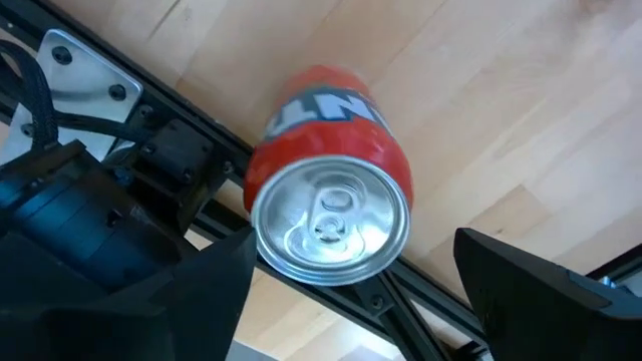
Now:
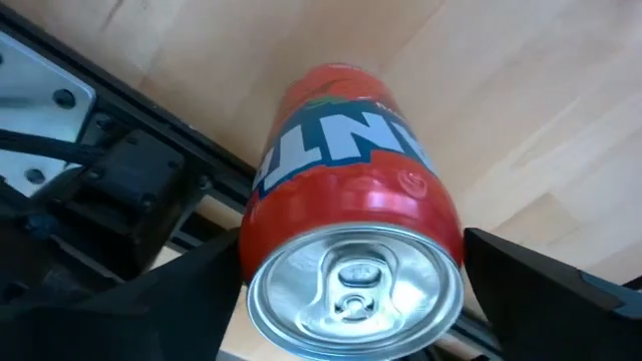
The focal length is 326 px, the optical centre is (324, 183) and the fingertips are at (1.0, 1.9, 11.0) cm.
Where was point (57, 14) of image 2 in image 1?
[114, 24]
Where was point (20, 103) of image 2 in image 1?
[82, 95]
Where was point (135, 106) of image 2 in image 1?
[173, 101]
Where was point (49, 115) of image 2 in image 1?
[104, 105]
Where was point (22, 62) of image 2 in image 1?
[86, 61]
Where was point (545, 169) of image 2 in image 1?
[518, 163]
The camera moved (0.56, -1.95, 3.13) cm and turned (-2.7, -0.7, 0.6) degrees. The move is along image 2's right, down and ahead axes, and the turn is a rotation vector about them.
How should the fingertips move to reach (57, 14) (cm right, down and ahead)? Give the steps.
In image 1: (114, 24)
Lens distortion: small
Corrected for the turn = (114, 24) rotated by (2.7, 0.7, -0.6) degrees = (113, 8)
Shift in x = 113 - 57 = 56 px
Pixels from centre = 113 - 324 = -211 px
Depth = (focal length * move right - pixels from centre * move ahead) / shift = (326 * 0.56 - (-211) * 3.13) / 56 = (182.56 - (-660.43)) / 56 = 842.99 / 56 = 15.1 cm
Right of the camera ~ -12.5 cm
Down from the camera ~ -8.0 cm
From the fingertips = (right, down, depth) - fingertips = (-12.5, -8.0, 15.1) - (1.0, 1.9, 11.0) = (-13.5, -9.9, 4.1) cm
Between the fingers? no
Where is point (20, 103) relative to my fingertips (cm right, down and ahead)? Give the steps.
In image 1: (82, 95)
Lens distortion: small
Corrected for the turn = (82, 95) rotated by (2.7, 0.7, -0.6) degrees = (84, 82)
Shift in x = 84 - 20 = 64 px
Pixels from centre = 84 - 324 = -240 px
Depth = (focal length * move right - pixels from centre * move ahead) / shift = (326 * 0.56 - (-240) * 3.13) / 64 = (182.56 - (-751.2)) / 64 = 933.76 / 64 = 14.6 cm
Right of the camera ~ -13.8 cm
Down from the camera ~ -3.6 cm
From the fingertips = (right, down, depth) - fingertips = (-13.8, -3.6, 14.6) - (1.0, 1.9, 11.0) = (-14.8, -5.5, 3.6) cm
Between the fingers? no
